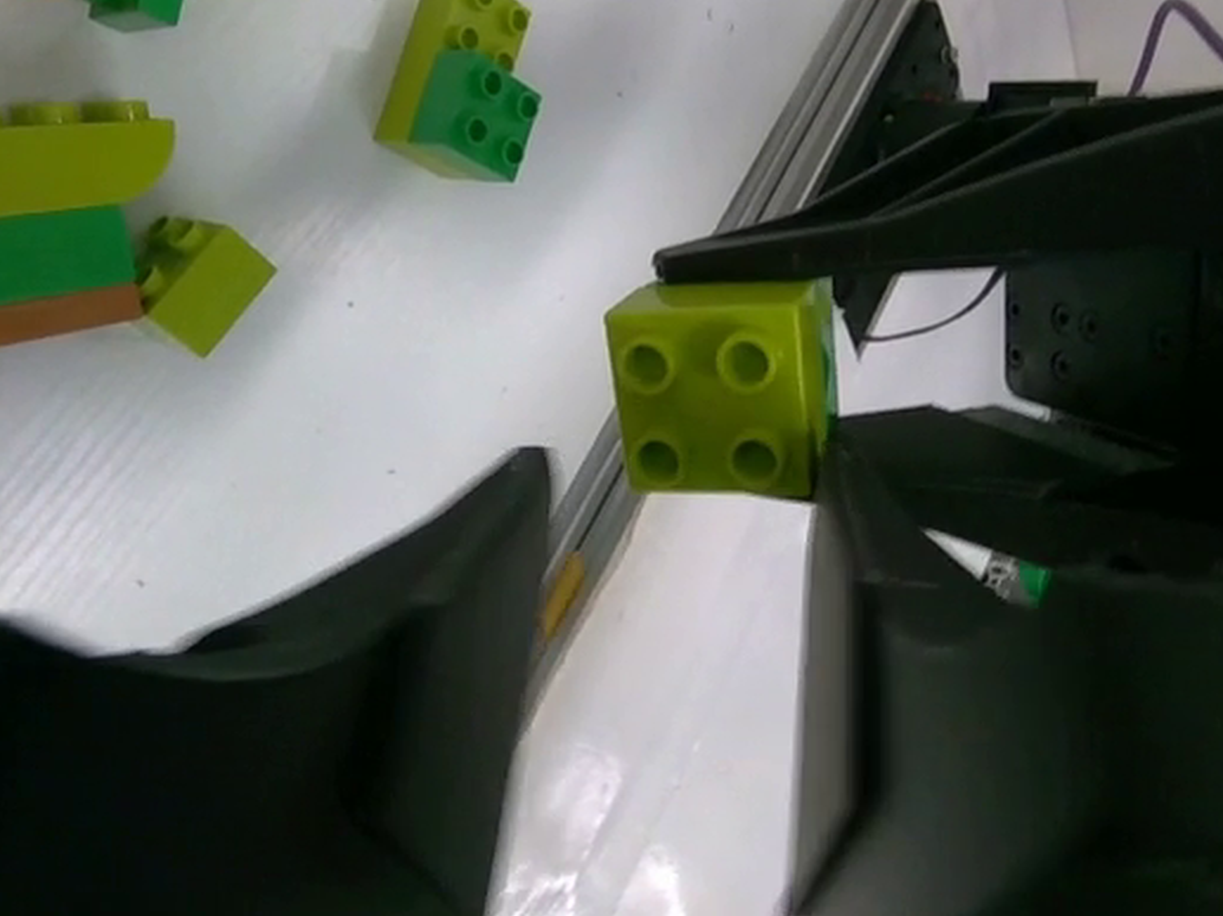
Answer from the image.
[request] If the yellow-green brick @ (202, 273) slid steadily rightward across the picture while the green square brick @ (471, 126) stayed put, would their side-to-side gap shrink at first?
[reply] yes
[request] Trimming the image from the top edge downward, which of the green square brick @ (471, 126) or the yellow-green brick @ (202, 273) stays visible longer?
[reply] the yellow-green brick
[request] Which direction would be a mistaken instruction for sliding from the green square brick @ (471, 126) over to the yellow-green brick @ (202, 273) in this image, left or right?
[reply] right
